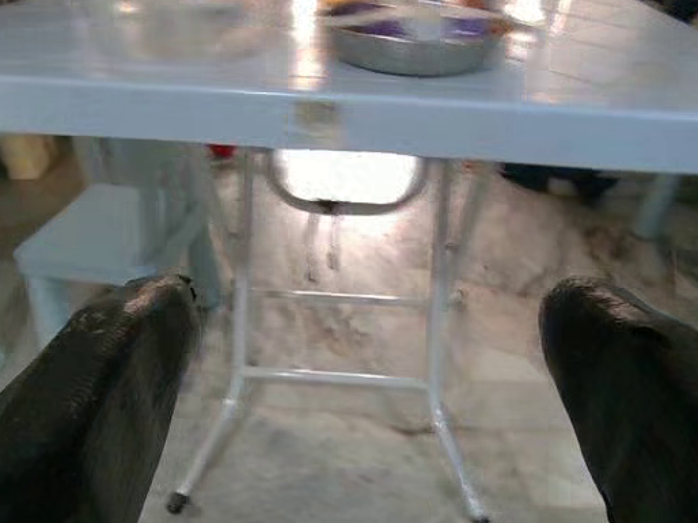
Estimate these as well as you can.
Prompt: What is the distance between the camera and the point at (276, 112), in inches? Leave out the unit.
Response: 15.7

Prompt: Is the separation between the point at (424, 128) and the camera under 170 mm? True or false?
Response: False.

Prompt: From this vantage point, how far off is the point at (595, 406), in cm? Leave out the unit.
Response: 8.5

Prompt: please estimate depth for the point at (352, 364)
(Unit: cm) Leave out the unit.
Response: 122.1

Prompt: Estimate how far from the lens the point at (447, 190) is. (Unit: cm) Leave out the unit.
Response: 88.7

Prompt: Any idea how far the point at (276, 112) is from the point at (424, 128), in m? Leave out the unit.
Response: 0.106

